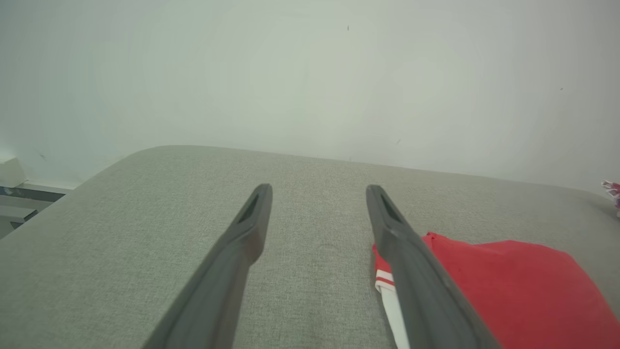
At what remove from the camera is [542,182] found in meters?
0.687

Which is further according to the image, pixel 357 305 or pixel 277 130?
pixel 277 130

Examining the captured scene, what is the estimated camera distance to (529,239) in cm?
30.0

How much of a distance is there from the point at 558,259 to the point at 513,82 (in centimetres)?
51.5

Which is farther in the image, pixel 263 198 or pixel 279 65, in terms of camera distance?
pixel 279 65

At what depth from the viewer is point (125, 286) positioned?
0.668 ft

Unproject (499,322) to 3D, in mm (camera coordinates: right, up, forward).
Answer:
(153, -125, 181)

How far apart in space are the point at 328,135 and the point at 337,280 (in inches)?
17.90

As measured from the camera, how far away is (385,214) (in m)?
0.094

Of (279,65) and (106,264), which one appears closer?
(106,264)

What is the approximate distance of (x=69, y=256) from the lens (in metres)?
0.225

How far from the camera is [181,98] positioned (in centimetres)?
59.7

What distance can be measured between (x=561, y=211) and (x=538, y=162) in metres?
0.369

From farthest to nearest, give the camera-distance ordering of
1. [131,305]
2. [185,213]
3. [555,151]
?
[555,151], [185,213], [131,305]

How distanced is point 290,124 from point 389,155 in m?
0.286

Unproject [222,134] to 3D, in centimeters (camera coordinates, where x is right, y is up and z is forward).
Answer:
(-23.5, 8.8, 63.8)

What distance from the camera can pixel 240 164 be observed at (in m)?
0.412

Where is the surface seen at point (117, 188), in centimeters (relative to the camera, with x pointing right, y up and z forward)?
(-27.6, -3.1, 33.1)

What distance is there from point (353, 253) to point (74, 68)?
2.606ft

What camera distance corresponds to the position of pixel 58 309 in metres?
0.178

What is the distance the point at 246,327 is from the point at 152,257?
4.79 inches

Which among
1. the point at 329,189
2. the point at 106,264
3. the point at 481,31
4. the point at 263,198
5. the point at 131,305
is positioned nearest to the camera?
the point at 263,198

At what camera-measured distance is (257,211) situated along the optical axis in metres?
0.091
